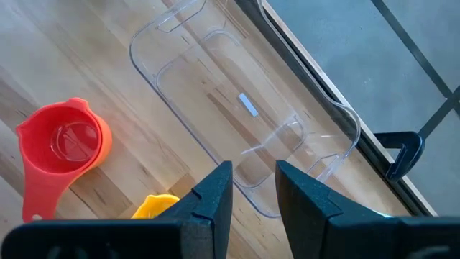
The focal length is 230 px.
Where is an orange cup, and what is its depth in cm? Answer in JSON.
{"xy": [65, 134], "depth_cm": 29.3}
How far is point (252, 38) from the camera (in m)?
0.379
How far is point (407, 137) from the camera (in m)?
0.406
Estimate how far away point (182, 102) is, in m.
0.347
